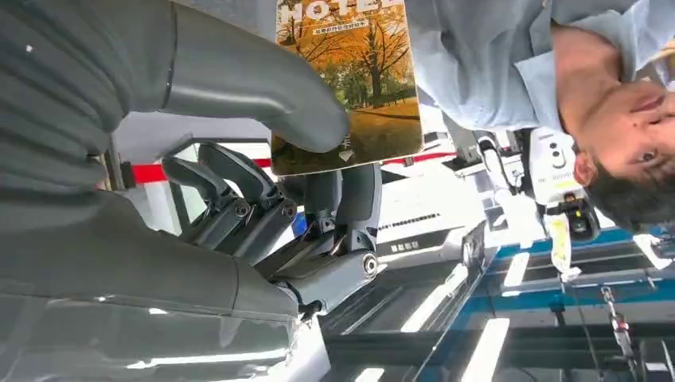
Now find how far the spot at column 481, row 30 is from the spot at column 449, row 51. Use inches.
2.6 inches
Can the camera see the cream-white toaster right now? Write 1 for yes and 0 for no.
0
